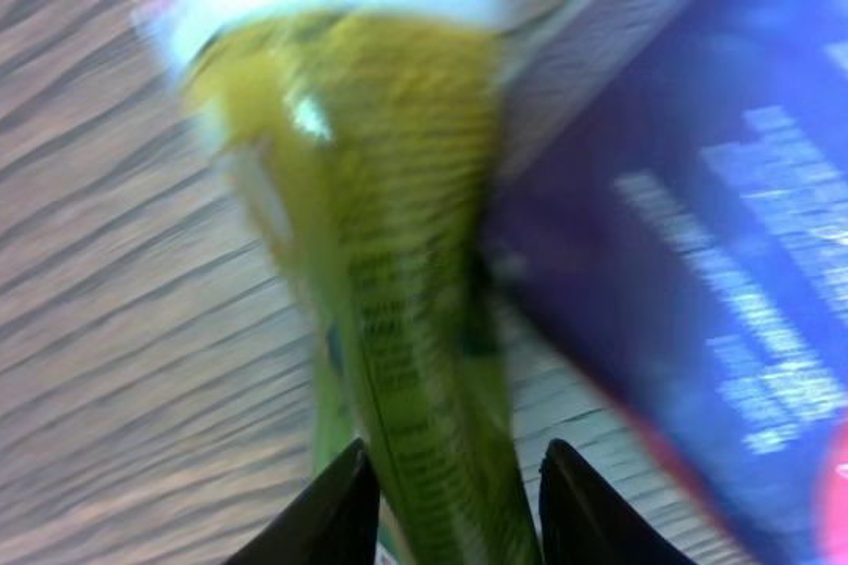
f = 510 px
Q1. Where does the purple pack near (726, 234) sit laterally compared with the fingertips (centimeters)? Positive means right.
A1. +6.2

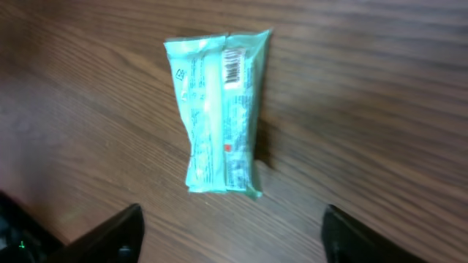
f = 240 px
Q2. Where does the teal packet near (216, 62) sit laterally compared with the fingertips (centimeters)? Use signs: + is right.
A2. -1.1

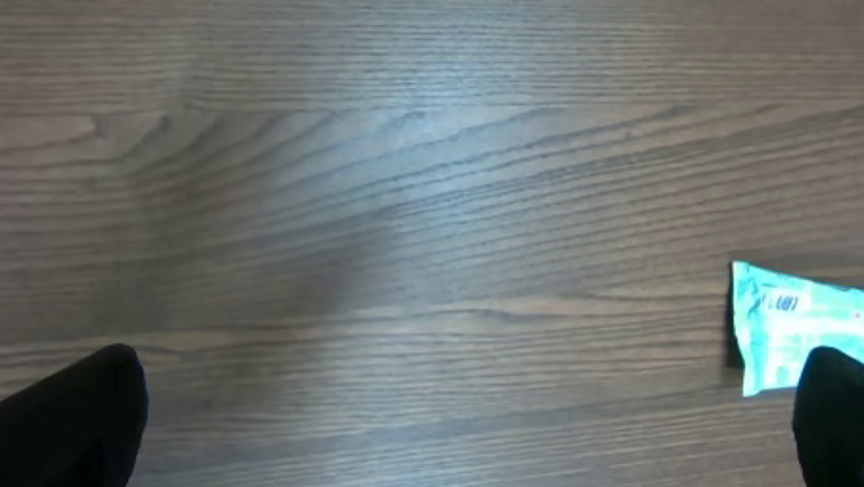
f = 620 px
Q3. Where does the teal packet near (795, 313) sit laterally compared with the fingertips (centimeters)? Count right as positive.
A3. +22.1

